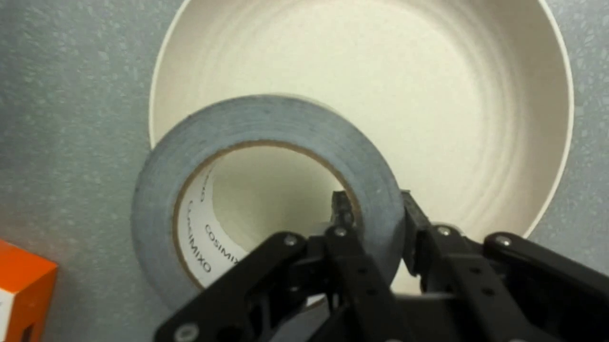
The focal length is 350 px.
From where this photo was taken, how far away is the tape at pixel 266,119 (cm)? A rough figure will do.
Around 14 cm.

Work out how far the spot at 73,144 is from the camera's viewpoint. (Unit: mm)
274 mm or so.

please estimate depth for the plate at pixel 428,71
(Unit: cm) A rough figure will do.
23 cm from the camera.

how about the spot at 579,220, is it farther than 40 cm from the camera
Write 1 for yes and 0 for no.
0

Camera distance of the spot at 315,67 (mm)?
236 mm.

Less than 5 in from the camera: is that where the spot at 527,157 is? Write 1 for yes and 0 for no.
0

